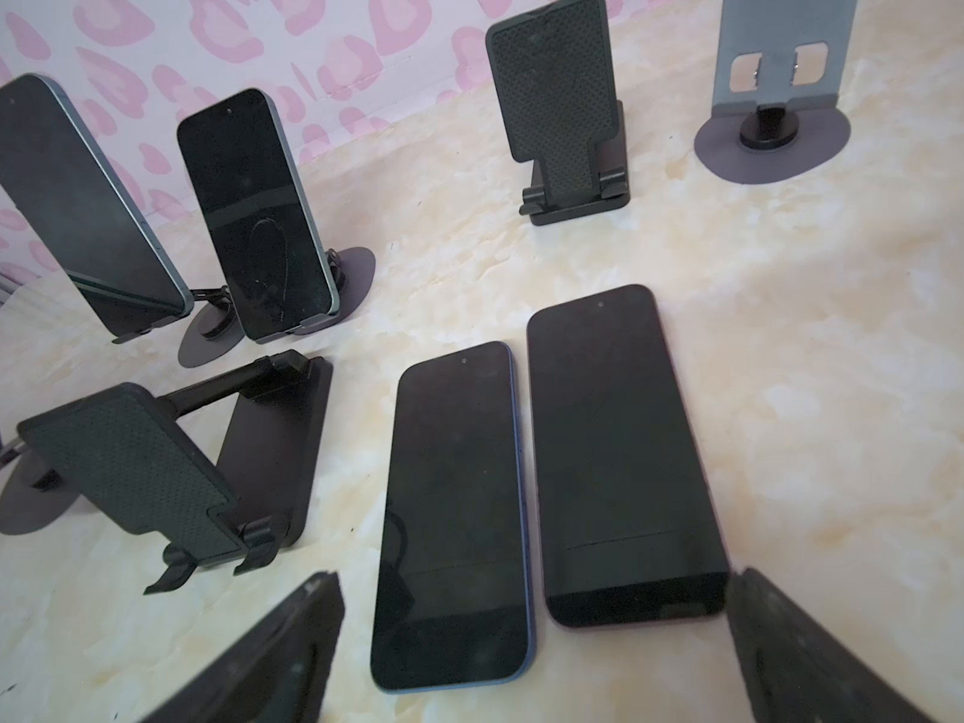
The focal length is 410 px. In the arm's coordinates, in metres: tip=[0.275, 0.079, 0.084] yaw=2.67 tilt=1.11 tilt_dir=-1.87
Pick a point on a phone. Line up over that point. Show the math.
Phone: pixel (452, 606)
Going straight down, the gripper lands at: (592, 620)
Gap right in the picture ≈ -0.057 m
Gap up in the picture ≈ 0.007 m
Picture right, in the arm's axes = (cos(yaw), sin(yaw)) = (cos(2.67), sin(2.67)) = (-0.891, 0.454)
Picture up, in the arm's axes = (-sin(yaw), cos(yaw)) = (-0.454, -0.891)
Move = gap right * picture right + gap up * picture up = -0.057 * (-0.891, 0.454) + 0.007 * (-0.454, -0.891) = (0.048, -0.032) m
Target = tip + move = (0.275, 0.079) + (0.048, -0.032) = (0.323, 0.047) m
Length of the move = sqrt(0.048^2 + (-0.032)^2) = 0.058 m
Lined up before the move (within 0.02 m)? 0.058 >= 0.02, so no
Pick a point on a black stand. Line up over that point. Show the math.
Black stand: pixel (126, 463)
Going straight down, the gripper lands at: (592, 620)
Gap right in the picture ≈ -0.182 m
Gap up in the picture ≈ 0.055 m
Picture right, in the arm's axes = (cos(yaw), sin(yaw)) = (cos(2.67), sin(2.67)) = (-0.891, 0.454)
Picture up, in the arm's axes = (-sin(yaw), cos(yaw)) = (-0.454, -0.891)
Move = gap right * picture right + gap up * picture up = -0.182 * (-0.891, 0.454) + 0.055 * (-0.454, -0.891) = (0.137, -0.132) m
Target = tip + move = (0.275, 0.079) + (0.137, -0.132) = (0.412, -0.053) m
Length of the move = sqrt(0.137^2 + (-0.132)^2) = 0.190 m
Lined up before the move (within 0.02 m)? 0.190 >= 0.02, so no
